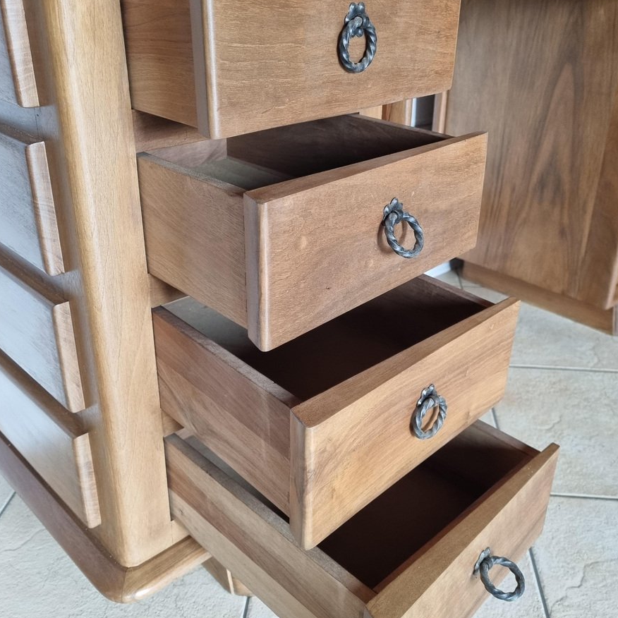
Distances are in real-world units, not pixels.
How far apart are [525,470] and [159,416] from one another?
0.39 m

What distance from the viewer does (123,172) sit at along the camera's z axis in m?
0.59

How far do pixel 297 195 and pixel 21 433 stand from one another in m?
0.55

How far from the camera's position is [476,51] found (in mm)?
1324

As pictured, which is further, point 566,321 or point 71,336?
point 566,321

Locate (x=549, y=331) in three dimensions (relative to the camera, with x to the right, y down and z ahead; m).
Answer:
(0.50, 0.05, 1.41)

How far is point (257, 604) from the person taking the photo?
81cm

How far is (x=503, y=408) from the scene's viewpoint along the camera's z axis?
1166mm

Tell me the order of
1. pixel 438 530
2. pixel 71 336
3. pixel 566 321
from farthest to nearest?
pixel 566 321
pixel 438 530
pixel 71 336

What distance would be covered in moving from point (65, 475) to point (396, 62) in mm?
563

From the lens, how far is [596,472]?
40.3 inches

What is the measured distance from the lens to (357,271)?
591mm

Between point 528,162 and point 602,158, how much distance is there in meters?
0.15

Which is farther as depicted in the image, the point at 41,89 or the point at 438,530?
the point at 438,530

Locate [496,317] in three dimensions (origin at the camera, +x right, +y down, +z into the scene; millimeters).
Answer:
(193, 9, 697)

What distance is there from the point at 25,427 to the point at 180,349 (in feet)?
1.02

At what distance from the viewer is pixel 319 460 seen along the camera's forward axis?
537mm

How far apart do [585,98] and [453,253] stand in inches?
27.4

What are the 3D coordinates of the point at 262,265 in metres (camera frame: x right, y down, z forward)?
(-0.03, -0.03, 0.50)

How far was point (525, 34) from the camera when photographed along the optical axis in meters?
1.25

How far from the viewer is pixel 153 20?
1.69 feet

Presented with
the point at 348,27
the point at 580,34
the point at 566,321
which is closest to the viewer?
the point at 348,27

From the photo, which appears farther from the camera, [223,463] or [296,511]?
[223,463]
